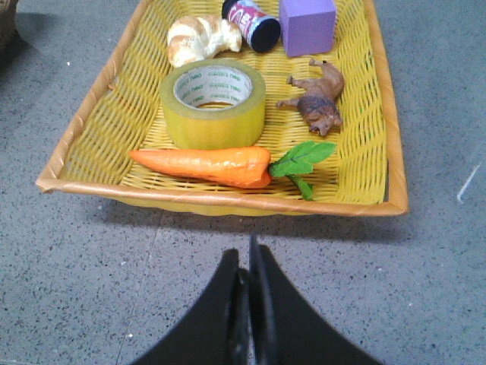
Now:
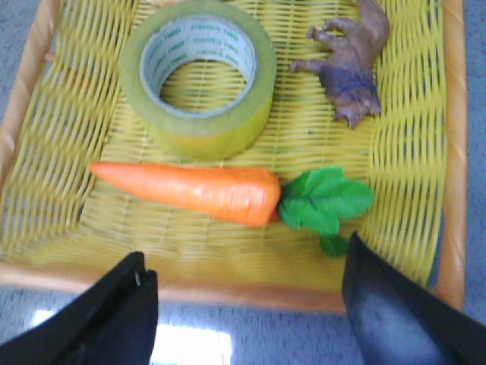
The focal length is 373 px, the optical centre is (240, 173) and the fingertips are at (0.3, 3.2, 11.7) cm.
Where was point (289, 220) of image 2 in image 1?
[277, 174]
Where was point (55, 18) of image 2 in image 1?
[117, 68]
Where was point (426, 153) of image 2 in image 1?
[373, 133]
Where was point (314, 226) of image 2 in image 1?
[294, 171]
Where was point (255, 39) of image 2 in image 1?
[251, 76]
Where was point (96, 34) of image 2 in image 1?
[141, 84]
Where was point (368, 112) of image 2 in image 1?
[333, 124]
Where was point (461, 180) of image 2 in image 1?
[397, 138]
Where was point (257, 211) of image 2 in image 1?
[254, 167]
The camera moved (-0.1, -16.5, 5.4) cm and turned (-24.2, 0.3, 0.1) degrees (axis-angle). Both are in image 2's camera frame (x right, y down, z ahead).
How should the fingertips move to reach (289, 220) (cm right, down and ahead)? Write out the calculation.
Match in image 1: (277, 174)
Lens distortion: small
Without the rotation = (277, 174) rotated by (24.2, -0.3, -0.1) degrees = (278, 7)
Parallax in y = 7 - 220 = -213 px
Pixels from centre = 7 - 173 = -166 px
Depth = (focal length · move down - pixels from centre · move ahead) / parallax = (373 · (-16.5) - (-166) · 5.4) / (-213) = (-6154.5 - (-896.4)) / (-213) = -5258.1 / (-213) = 24.7 cm
Right of the camera = (x - centre x) · depth / focal length = (289 - 240) · 24.7 / 373 = 3.2 cm
Down from the camera = (y - centre y) · depth / focal length = (220 - 173) · 24.7 / 373 = 3.1 cm
Offset = (right, down, depth) - fingertips = (3.2, 3.1, 24.7) - (0.3, 3.2, 11.7) = (2.9, -0.1, 13.0) cm
Would closing now pinch that exact spot? no
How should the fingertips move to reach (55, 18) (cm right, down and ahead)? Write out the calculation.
Match in image 1: (117, 68)
Lens distortion: small
Without the rotation = (117, 68) rotated by (24.2, -0.3, -0.1) degrees = (83, -139)
Parallax in y = -139 - 18 = -157 px
Pixels from centre = -139 - 173 = -312 px
Depth = (focal length · move down - pixels from centre · move ahead) / parallax = (373 · (-16.5) - (-312) · 5.4) / (-157) = (-6154.5 - (-1684.8)) / (-157) = -4469.7 / (-157) = 28.5 cm
Right of the camera ≈ -14.0 cm
Down from the camera ≈ -11.7 cm
Offset = (right, down, depth) - fingertips = (-14.0, -11.7, 28.5) - (0.3, 3.2, 11.7) = (-14.3, -14.9, 16.8) cm
Would closing now pinch that exact spot? no
